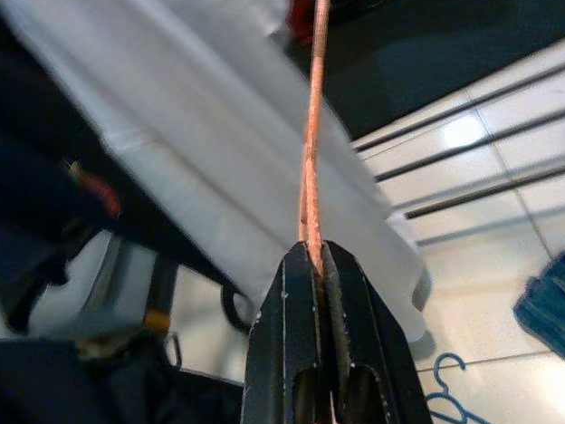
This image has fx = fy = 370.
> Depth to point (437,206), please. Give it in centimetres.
84 cm
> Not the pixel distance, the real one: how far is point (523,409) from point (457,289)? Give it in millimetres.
222 mm
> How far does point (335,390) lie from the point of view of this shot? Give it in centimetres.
7 cm
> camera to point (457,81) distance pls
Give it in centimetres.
93 cm
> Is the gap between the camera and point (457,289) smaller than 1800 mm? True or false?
True
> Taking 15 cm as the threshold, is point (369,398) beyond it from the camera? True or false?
False
